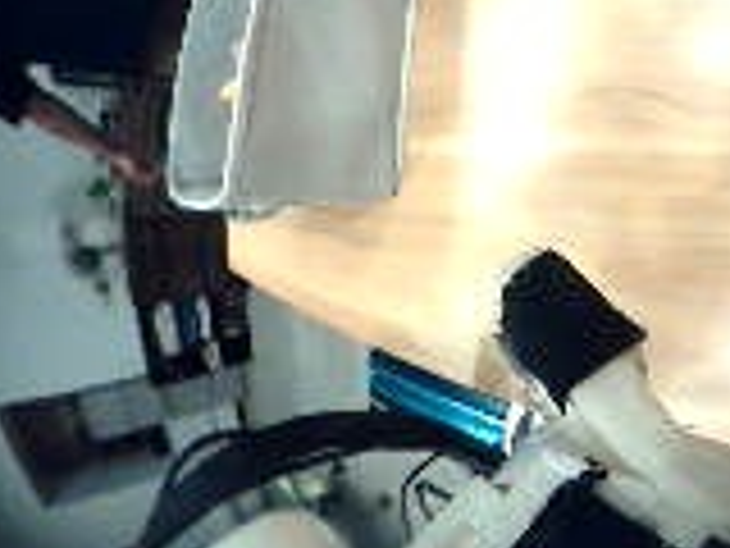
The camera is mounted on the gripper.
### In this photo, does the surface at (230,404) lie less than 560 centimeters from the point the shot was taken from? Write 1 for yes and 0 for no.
1

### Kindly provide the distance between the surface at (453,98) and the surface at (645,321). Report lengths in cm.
approximately 23.2 centimeters

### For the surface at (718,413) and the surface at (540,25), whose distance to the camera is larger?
the surface at (540,25)

